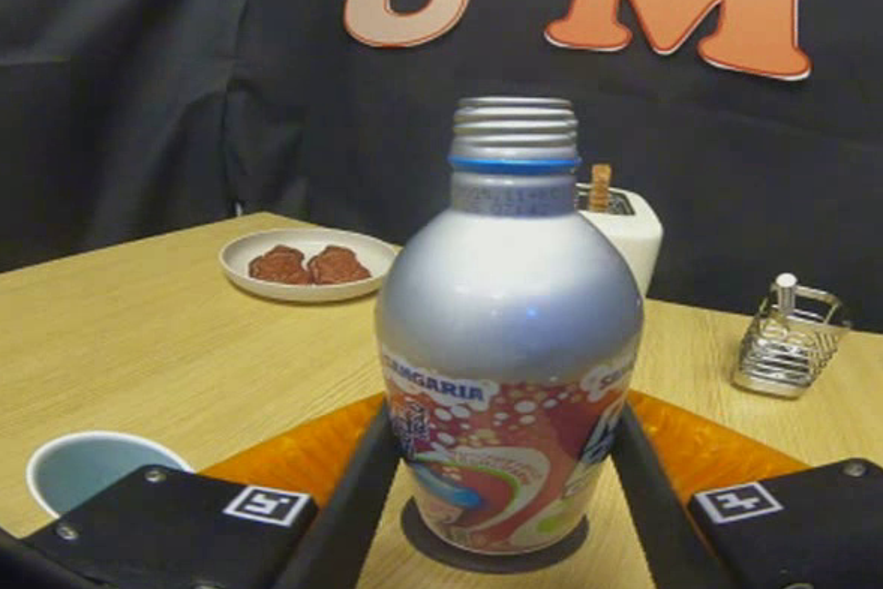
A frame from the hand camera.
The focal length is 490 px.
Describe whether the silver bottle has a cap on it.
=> The silver bottle is uncapped, with its screw threads exposed.
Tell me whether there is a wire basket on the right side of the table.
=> Yes, a small metal one.
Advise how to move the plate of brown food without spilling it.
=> Keep it level and lift gently by the rim.
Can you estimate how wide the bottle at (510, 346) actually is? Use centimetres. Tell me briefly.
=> Around 6.1 cm across.
